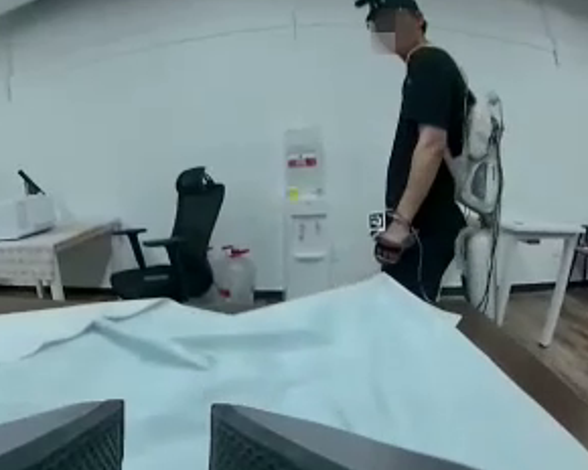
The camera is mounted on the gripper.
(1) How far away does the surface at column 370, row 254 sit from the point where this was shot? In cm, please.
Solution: 254.9 centimeters
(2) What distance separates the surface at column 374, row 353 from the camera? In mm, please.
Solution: 446 millimeters
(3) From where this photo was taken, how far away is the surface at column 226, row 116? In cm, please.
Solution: 221.8 centimeters
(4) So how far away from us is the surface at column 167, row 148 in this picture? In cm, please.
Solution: 219.4 centimeters
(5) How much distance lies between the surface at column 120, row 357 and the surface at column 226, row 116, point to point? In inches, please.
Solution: 84.2 inches
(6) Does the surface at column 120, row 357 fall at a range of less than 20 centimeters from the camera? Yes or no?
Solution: No
